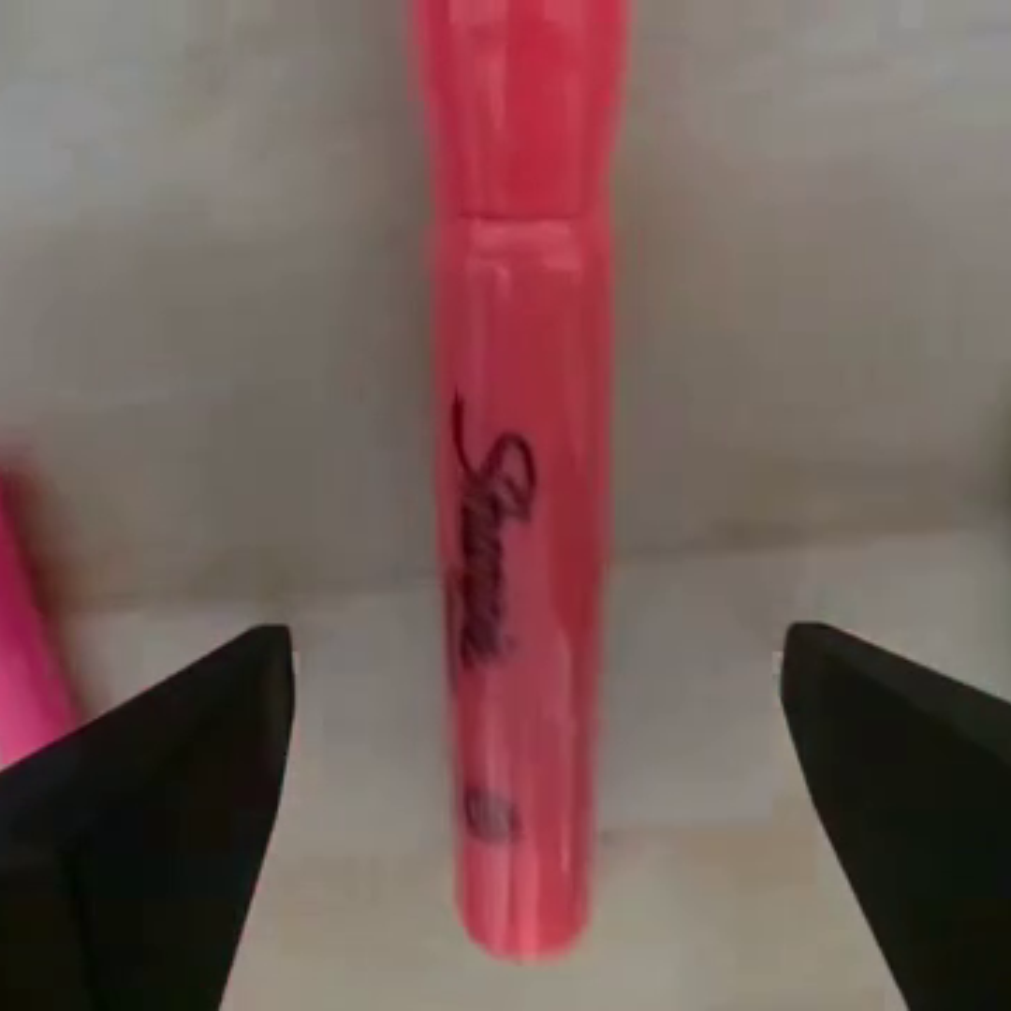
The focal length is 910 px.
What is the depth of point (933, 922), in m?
0.079
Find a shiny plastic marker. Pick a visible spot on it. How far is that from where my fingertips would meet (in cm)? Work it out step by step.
Where the fingertips would meet: at (550, 674), depth ≈ 11.0 cm
Shiny plastic marker: at (518, 54), depth ≈ 7.3 cm
Ahead = object depth − fingertip depth = 7.3 − 11.0 = -3.7 cm
Right of the fingertips ≈ -0.6 cm
Down from the fingertips ≈ -5.6 cm
Distance = √(ahead² + right² + down²) = √((-3.7)² + (-0.6)² + (-5.6)²) = 6.7 cm
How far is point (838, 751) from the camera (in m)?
0.094
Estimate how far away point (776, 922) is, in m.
0.145
